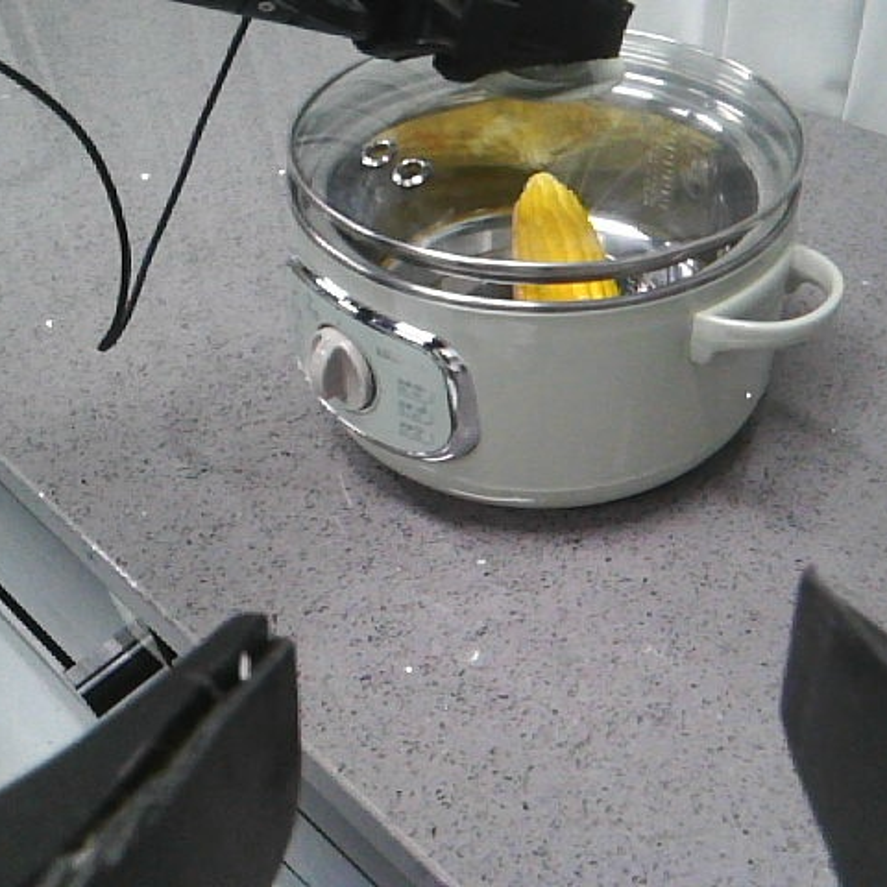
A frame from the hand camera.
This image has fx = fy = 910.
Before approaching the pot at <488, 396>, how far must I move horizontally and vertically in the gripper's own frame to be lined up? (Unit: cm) It's 1.7 cm left and 4.9 cm down.
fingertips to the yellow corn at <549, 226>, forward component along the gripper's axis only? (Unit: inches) About 14.5 in.
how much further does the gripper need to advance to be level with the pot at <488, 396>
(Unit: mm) Still 252 mm.
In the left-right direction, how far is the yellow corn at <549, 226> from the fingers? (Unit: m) That's 0.010 m right.
